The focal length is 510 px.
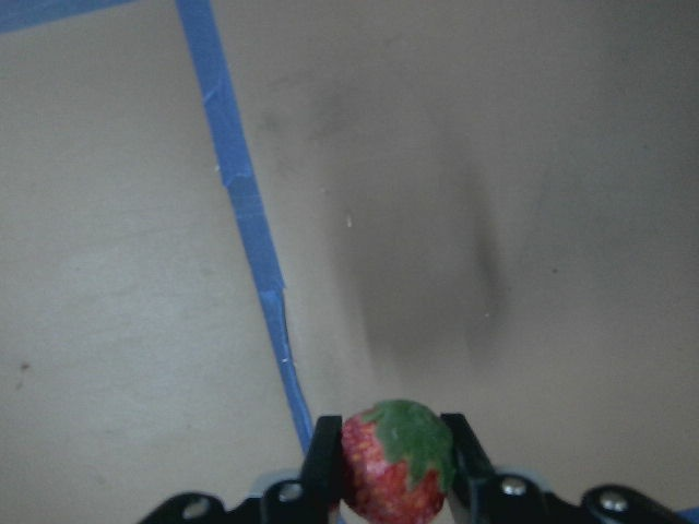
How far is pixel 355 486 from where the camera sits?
125 millimetres

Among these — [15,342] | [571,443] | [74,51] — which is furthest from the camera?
[571,443]

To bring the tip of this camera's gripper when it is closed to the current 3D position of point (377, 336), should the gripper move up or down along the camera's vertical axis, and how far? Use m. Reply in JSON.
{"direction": "up", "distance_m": 0.032}

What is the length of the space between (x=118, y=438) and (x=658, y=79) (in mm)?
225

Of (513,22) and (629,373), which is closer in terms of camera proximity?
(513,22)

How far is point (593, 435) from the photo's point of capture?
0.20 m

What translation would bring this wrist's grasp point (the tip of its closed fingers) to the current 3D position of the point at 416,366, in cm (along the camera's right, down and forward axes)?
(1.2, -2.0, 2.6)

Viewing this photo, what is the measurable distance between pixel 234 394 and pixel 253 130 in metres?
0.10

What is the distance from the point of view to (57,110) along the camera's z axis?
157 millimetres

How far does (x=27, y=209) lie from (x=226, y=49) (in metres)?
0.08

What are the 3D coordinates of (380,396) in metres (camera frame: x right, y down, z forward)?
(0.011, 0.050, 0.189)

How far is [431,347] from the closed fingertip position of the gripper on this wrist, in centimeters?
4.0

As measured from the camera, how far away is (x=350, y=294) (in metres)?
0.18

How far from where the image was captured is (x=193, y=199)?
166mm

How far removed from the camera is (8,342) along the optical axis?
17.8cm

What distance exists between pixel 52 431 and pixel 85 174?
9.9cm

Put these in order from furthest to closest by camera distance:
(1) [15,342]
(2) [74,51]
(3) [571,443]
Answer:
(3) [571,443] → (1) [15,342] → (2) [74,51]

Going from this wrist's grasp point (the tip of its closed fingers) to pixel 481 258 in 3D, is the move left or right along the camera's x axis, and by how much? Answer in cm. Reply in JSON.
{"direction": "right", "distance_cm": 3.3}

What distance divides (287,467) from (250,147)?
0.12m

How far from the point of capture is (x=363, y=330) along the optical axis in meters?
0.18

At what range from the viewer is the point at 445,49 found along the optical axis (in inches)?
6.15

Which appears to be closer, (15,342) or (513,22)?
(513,22)

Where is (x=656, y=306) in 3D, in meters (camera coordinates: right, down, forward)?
(0.111, 0.015, 0.183)

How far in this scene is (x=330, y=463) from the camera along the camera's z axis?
0.420 ft

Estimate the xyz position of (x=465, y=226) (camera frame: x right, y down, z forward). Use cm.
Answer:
(3.9, -1.3, 17.2)

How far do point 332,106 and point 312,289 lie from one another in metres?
0.06

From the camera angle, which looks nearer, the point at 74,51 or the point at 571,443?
the point at 74,51
